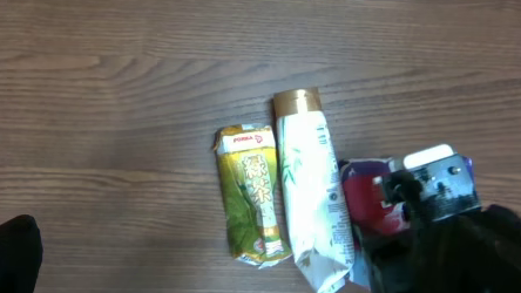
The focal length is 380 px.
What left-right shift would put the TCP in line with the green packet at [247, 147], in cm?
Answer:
1.3 cm right
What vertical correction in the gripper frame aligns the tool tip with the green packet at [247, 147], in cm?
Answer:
13.0 cm down
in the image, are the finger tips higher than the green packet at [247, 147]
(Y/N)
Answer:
N
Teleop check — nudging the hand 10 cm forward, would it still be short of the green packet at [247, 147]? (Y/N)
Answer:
Y
